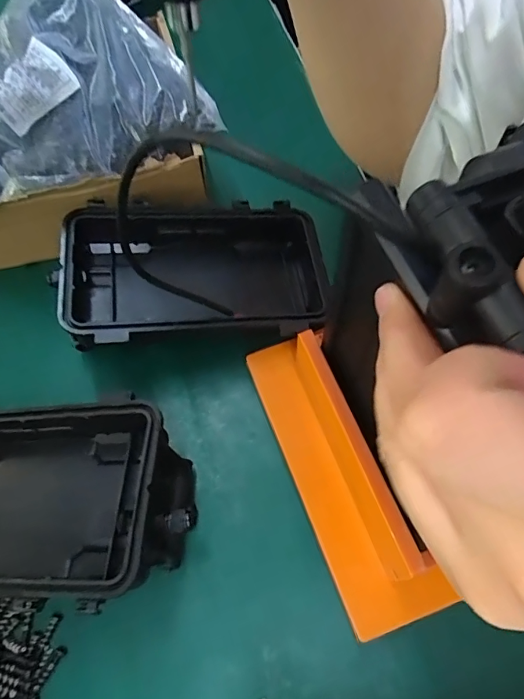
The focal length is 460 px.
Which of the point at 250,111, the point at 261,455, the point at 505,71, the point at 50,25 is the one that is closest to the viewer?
the point at 505,71

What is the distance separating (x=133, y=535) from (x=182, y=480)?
0.056 metres

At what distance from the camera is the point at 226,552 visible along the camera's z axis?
26.7 centimetres

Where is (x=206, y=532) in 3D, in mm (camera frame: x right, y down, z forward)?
(-34, 111, 272)

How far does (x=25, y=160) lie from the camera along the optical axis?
0.327 meters

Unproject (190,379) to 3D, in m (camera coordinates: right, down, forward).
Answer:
(-0.049, 0.023, 0.317)

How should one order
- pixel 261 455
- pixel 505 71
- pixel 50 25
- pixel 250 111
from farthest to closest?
1. pixel 250 111
2. pixel 50 25
3. pixel 261 455
4. pixel 505 71

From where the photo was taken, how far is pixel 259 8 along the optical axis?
31.8cm

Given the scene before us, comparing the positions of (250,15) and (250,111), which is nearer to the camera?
(250,15)

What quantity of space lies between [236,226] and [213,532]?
210 mm

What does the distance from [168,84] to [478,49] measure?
20.1cm

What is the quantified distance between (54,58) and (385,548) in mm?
356

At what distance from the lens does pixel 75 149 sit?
32.0cm

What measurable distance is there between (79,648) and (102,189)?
27.9 cm

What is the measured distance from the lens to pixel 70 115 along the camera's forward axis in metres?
0.320

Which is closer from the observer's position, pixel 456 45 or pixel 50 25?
pixel 456 45

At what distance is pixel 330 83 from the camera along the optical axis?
0.265 metres

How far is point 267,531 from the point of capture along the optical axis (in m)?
0.274

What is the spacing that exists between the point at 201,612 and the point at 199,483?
72 mm

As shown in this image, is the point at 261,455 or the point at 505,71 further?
the point at 261,455

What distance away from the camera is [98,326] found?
0.904 feet

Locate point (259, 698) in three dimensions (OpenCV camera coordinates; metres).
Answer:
(-0.001, 0.184, 0.233)

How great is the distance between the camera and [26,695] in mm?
231
